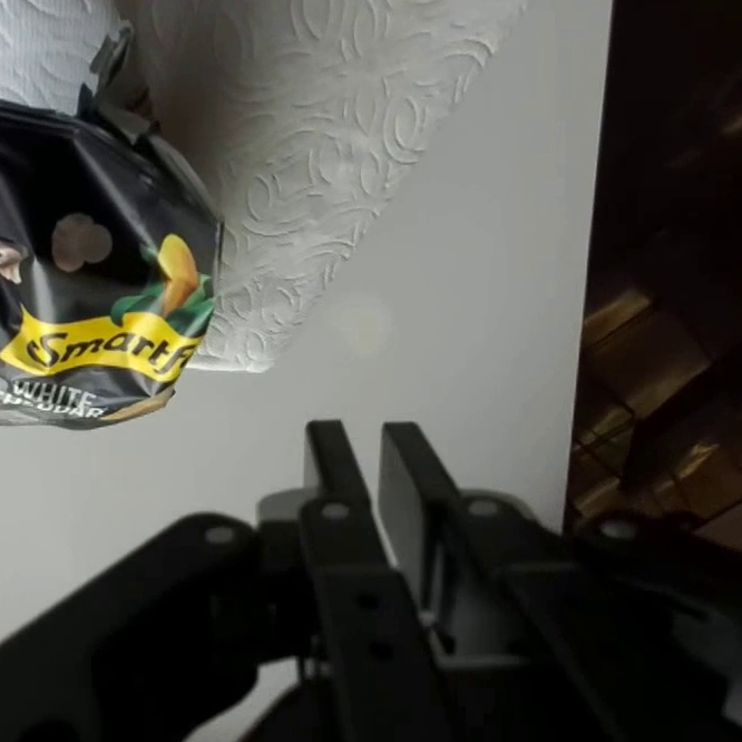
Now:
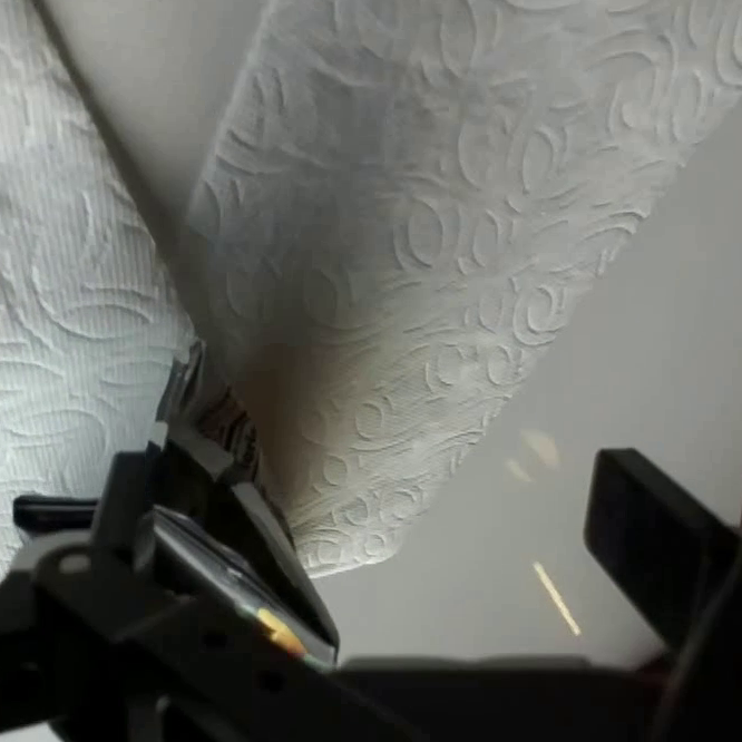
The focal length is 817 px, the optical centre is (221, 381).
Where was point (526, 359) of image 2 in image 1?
[392, 175]
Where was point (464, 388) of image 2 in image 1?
[339, 189]
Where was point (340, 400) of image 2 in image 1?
[236, 164]
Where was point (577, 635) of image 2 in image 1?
hidden
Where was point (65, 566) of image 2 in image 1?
on the gripper
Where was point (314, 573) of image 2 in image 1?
[200, 362]
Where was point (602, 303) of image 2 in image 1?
[456, 134]
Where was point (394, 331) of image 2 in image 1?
[286, 101]
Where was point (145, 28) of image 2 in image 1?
out of view
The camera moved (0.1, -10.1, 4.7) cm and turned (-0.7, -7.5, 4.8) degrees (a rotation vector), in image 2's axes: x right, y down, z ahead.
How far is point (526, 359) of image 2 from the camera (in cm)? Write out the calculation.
Match in image 1: (392, 175)
Lens distortion: small
With the camera's turn undone = (392, 175) rotated by (0.7, 7.5, -4.8) degrees = (489, 138)
Parallax in y = 138 − 359 = -221 px
Pixels from centre = 138 − 381 = -243 px
Depth = (focal length × move down − pixels from centre × move ahead) ÷ parallax = (817 × (-10.1) − (-243) × 4.7) ÷ (-221) = (-8251.7 − (-1142.1)) ÷ (-221) = -7109.6 ÷ (-221) = 32.2 cm
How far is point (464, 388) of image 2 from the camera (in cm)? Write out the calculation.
Match in image 1: (339, 189)
Lens distortion: small
With the camera's turn undone = (339, 189) rotated by (0.7, 7.5, -4.8) degrees = (434, 159)
Parallax in y = 159 − 388 = -229 px
Pixels from centre = 159 − 381 = -222 px
Depth = (focal length × move down − pixels from centre × move ahead) ÷ parallax = (817 × (-10.1) − (-222) × 4.7) ÷ (-229) = (-8251.7 − (-1043.4)) ÷ (-229) = -7208.3 ÷ (-229) = 31.5 cm
